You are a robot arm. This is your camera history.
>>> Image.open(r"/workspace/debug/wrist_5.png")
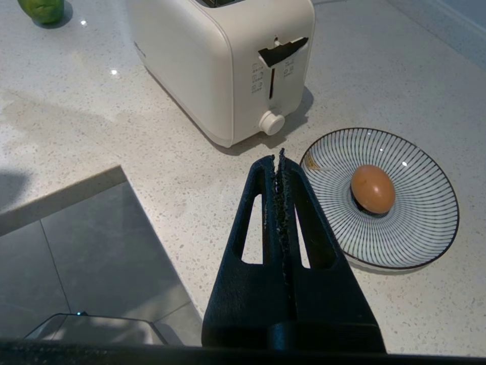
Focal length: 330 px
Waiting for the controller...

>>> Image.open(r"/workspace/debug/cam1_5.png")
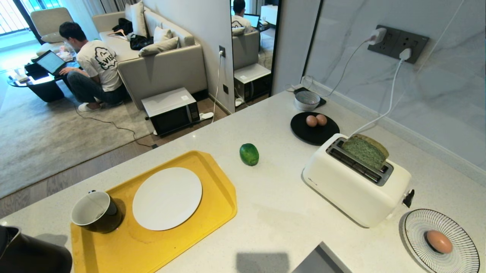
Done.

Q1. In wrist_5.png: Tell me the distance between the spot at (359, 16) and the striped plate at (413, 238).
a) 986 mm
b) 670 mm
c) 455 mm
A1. c

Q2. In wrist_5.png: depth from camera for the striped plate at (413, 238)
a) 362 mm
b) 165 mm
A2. a

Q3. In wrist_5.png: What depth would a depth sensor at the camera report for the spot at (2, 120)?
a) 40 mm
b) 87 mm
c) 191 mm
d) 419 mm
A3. d

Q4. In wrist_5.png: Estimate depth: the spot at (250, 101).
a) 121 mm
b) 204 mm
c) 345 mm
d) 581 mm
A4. c

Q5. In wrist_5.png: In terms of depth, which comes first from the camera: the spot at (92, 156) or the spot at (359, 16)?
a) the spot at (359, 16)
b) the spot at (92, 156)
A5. b

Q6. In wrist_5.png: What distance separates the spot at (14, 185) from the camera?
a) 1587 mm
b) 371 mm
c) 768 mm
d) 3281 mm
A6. b

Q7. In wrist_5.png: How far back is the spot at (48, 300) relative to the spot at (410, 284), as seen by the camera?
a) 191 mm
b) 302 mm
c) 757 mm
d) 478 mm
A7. c

